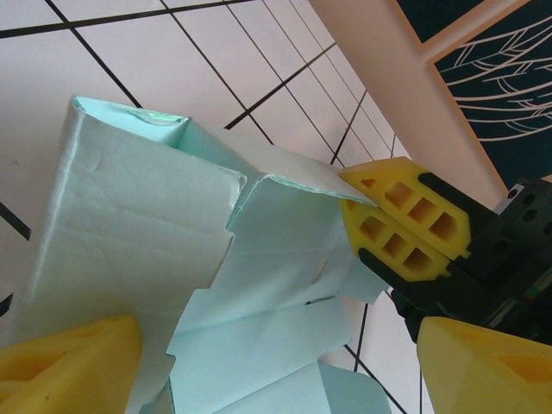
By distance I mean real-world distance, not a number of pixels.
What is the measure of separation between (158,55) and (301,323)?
0.212 meters

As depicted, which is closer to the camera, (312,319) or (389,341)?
(312,319)

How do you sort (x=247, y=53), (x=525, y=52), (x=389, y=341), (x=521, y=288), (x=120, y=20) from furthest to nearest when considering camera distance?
(x=525, y=52) → (x=247, y=53) → (x=389, y=341) → (x=120, y=20) → (x=521, y=288)

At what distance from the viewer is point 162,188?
0.246 ft

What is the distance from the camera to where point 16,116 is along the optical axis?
0.503ft

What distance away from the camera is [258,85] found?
330 mm

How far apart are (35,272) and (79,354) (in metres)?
0.019

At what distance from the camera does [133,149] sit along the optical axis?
0.069m

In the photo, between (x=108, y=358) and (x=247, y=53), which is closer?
(x=108, y=358)

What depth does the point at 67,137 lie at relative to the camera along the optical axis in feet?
0.210

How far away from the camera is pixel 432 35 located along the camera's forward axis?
603 mm

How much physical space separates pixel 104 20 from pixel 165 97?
0.194ft

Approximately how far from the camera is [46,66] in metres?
0.174

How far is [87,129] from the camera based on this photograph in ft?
0.211

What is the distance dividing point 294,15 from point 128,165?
510mm

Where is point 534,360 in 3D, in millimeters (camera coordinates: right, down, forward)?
(55, 32, 71)

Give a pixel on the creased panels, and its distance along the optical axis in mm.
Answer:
(172, 216), 79 mm

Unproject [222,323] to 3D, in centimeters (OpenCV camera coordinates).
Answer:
(-2.8, 6.2, 18.3)
